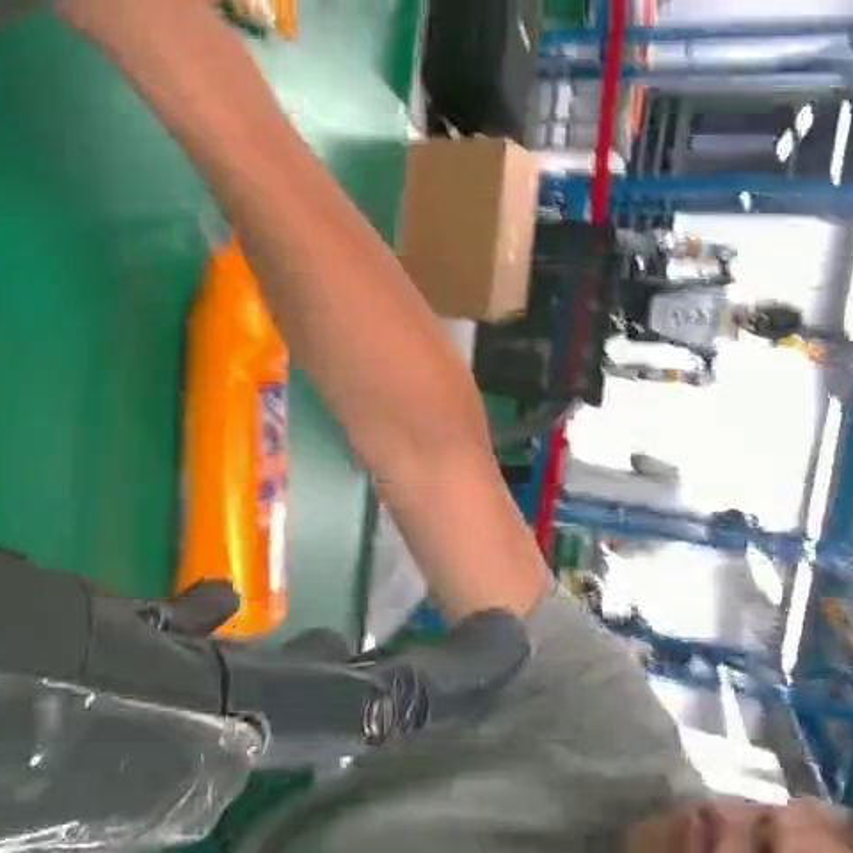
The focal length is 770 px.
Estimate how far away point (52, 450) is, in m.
0.408
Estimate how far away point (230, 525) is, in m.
0.503
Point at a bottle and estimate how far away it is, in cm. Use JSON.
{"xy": [235, 454], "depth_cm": 49.5}
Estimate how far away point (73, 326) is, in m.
0.414
